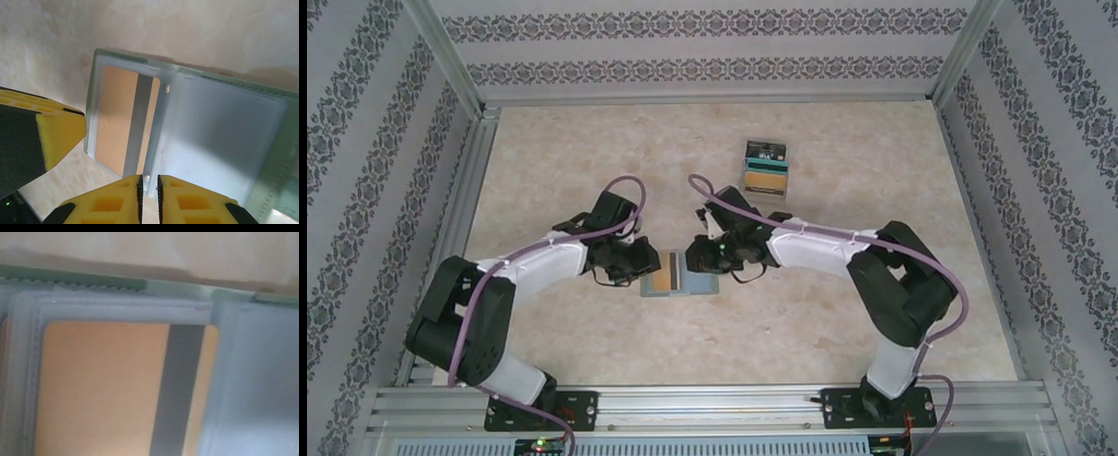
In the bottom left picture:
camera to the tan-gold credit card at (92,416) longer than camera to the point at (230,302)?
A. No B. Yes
A
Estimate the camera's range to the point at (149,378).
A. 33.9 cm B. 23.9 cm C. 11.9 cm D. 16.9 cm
C
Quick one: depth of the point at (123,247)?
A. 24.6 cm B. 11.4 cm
B
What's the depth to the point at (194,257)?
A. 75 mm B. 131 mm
B
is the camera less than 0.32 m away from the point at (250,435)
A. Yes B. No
A
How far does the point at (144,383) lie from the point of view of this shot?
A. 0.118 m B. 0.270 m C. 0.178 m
A
